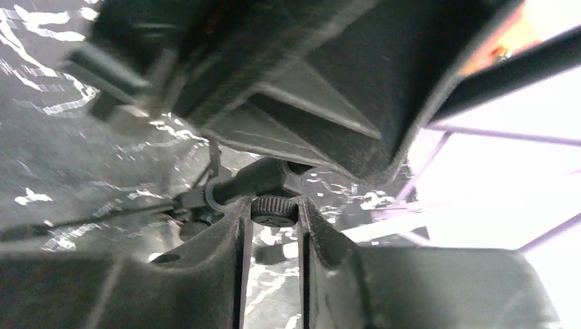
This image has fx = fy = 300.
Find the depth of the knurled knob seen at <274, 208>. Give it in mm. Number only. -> 127
